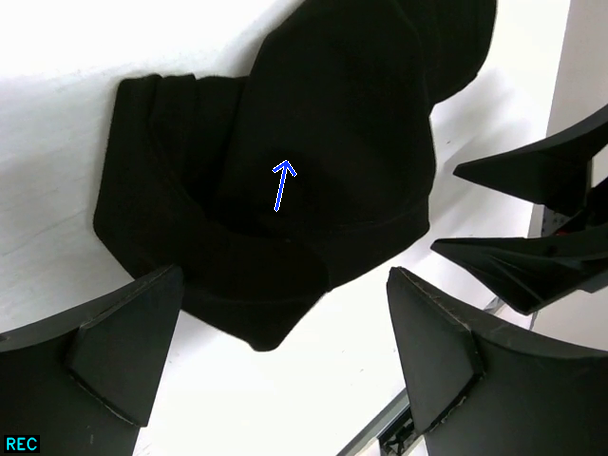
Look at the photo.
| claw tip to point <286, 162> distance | 6.6cm |
